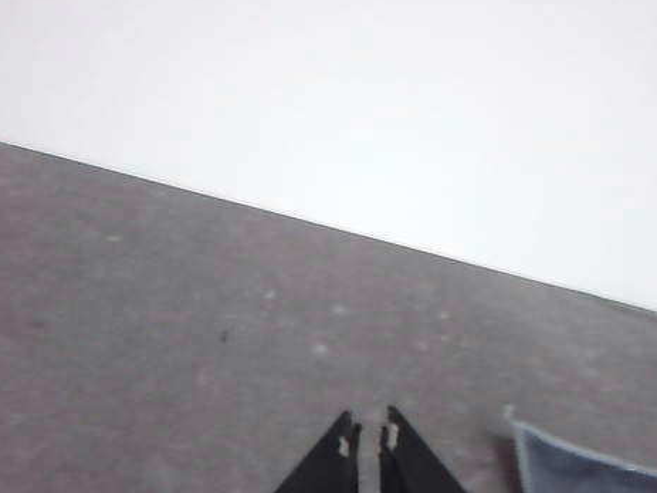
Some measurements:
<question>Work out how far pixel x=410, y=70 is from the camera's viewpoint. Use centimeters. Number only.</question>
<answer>68.8</answer>
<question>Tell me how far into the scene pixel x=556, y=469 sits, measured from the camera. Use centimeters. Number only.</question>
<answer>46.0</answer>
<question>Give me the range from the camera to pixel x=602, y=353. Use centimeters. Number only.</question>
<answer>66.5</answer>
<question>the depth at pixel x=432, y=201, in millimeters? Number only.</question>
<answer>751</answer>
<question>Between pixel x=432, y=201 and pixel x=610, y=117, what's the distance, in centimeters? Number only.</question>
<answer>21.7</answer>
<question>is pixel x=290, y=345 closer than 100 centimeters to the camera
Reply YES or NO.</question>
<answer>YES.</answer>
